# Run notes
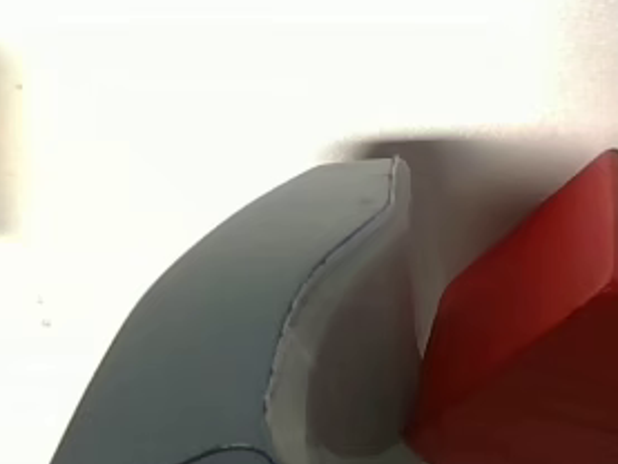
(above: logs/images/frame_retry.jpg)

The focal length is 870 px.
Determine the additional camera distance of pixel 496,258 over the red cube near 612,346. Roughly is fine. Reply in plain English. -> Something like 33 mm.
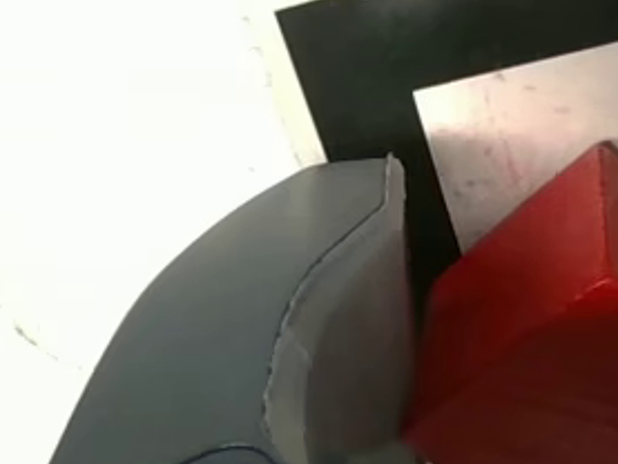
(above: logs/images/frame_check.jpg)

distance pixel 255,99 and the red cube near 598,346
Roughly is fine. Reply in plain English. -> Roughly 74 mm in a straight line.
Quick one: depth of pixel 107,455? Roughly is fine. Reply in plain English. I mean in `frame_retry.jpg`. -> Estimated at 79 mm.
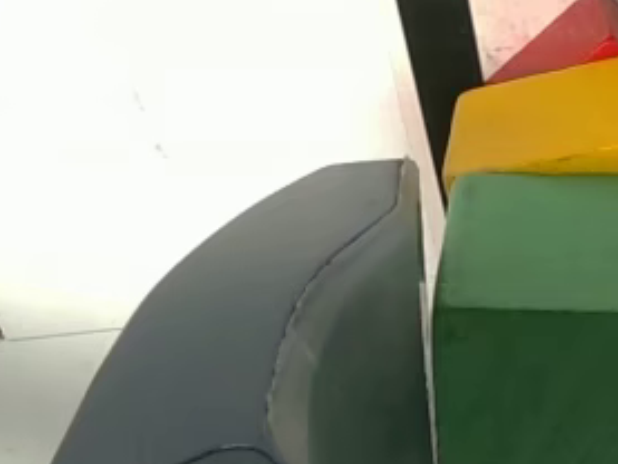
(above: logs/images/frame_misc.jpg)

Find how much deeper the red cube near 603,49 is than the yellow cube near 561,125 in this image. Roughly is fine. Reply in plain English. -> Something like 25 mm.
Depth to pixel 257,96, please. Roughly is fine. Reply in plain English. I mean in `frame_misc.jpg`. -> It's 244 mm away.
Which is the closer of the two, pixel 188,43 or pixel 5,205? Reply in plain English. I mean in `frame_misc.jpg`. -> That would be pixel 188,43.
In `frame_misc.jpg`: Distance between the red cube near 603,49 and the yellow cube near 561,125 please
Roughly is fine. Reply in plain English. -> It comes to 35 mm.
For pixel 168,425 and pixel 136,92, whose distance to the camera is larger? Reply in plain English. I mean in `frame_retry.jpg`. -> Probably pixel 136,92.
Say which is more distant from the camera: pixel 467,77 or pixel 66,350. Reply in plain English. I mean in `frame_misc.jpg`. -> Pixel 66,350 is farther.
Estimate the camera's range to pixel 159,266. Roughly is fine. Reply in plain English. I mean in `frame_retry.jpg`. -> Depth: 171 mm.
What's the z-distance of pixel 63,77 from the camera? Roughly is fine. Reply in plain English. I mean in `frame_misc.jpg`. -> Its depth is about 253 mm.
